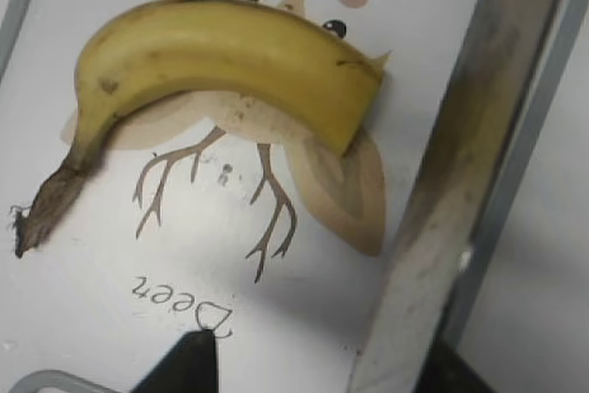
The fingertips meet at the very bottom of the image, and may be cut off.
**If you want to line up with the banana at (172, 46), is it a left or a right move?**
Left, that's it.

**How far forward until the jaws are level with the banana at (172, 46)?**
Roughly 132 mm ahead of the tips.

